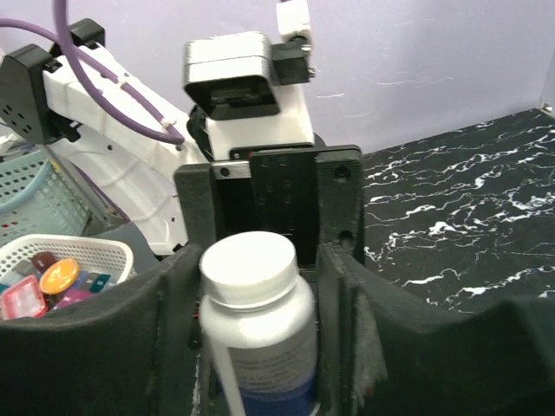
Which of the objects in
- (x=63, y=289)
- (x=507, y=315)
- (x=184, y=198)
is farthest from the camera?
(x=63, y=289)

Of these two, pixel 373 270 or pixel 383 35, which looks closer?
pixel 373 270

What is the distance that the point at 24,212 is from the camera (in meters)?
0.677

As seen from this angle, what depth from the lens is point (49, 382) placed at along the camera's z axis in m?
0.052

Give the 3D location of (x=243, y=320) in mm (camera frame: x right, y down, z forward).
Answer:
(-13, 41, 127)

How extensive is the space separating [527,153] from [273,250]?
0.714 meters

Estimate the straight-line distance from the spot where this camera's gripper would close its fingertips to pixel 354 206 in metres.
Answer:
0.054

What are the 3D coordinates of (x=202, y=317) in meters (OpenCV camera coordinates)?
(-0.030, 0.042, 0.136)

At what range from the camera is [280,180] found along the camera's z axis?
19.0cm

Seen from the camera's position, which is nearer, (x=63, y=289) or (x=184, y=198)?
(x=184, y=198)

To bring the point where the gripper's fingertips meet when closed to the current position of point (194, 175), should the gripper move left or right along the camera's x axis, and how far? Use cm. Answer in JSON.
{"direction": "left", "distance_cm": 3.7}

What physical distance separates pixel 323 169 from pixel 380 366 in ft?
0.370

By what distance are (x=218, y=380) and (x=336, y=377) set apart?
7.7 cm

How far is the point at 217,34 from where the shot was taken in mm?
602

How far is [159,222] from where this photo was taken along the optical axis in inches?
17.59

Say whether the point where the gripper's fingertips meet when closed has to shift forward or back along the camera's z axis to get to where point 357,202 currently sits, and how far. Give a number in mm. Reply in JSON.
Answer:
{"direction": "forward", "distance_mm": 20}

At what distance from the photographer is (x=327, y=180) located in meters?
0.169

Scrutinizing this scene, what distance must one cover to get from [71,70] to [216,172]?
0.210 meters

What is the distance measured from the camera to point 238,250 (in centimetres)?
14.4

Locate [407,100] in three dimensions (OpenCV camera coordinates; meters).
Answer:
(0.278, -0.238, 0.731)

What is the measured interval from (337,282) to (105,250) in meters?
0.618

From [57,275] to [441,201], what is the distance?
2.393 feet

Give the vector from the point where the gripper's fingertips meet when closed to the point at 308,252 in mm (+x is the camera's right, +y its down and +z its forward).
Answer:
(27, 9, 62)

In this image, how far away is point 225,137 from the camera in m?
0.197

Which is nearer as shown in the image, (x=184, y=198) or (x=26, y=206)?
(x=184, y=198)

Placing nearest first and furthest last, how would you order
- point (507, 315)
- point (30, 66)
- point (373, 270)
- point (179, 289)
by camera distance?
1. point (507, 315)
2. point (179, 289)
3. point (30, 66)
4. point (373, 270)

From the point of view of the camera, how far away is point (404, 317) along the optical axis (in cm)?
6.4
